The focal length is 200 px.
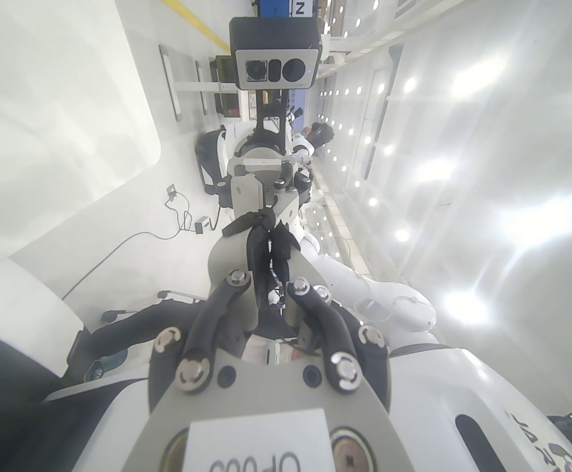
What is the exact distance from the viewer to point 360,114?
5.995 m

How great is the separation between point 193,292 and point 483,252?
12.705 ft

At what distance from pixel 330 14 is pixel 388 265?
6820mm

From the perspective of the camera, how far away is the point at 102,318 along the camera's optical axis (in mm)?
1116

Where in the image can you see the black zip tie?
(238, 227)

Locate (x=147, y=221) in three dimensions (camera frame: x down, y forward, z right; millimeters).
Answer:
(-97, 1463, -936)

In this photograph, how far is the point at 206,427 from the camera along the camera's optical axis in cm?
5.0

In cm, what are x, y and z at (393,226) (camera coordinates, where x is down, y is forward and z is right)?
(-17.4, 444.6, 264.9)

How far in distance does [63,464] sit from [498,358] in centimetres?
415.0

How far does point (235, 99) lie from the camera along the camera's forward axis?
255.9 cm

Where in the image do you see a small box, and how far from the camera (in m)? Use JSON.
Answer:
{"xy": [200, 221], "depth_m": 2.233}

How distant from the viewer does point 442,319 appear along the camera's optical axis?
331.9cm

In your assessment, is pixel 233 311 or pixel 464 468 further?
pixel 464 468

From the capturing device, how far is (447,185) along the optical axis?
3.288 metres

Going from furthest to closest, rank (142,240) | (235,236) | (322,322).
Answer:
(142,240)
(235,236)
(322,322)

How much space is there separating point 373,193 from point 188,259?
15.739 ft

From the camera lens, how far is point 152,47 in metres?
1.459

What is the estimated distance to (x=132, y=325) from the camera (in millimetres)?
775

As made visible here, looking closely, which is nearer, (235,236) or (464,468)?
(235,236)
